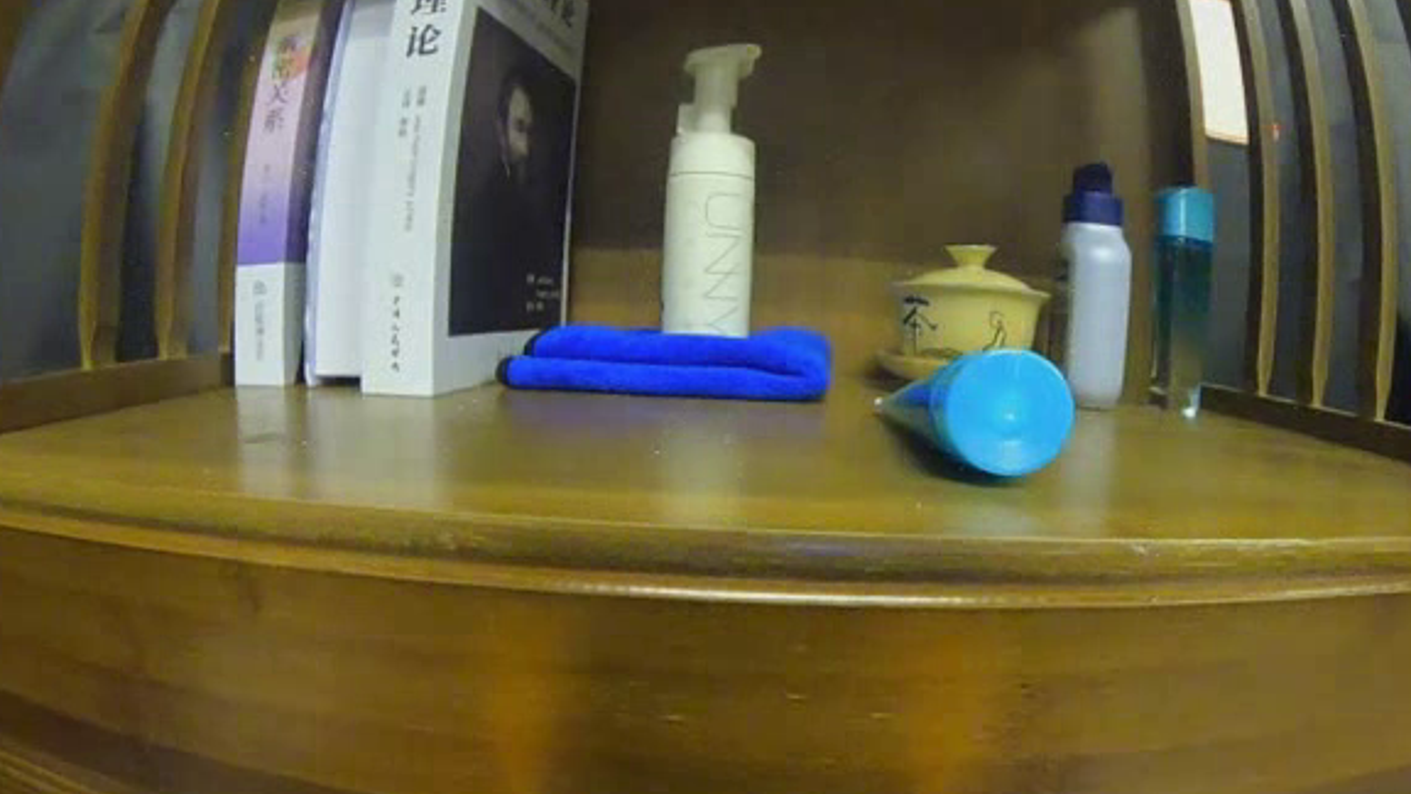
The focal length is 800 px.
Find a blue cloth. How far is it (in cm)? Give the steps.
Pixel: (594, 356)
Opposite edges: (510, 358), (831, 366)
Apparent span = sqrt((831 - 510)^2 + (366 - 358)^2) = 321 px
Actual span: about 13.3 cm
Depth = focal length * actual span / apparent span = 800 * 13.3 / 321 = 33.1 cm
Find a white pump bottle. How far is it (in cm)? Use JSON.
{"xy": [714, 155], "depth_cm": 34.9}
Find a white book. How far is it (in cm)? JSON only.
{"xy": [483, 50], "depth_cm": 28.5}
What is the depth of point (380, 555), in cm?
13.0
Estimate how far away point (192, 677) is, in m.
0.133
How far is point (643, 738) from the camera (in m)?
0.132
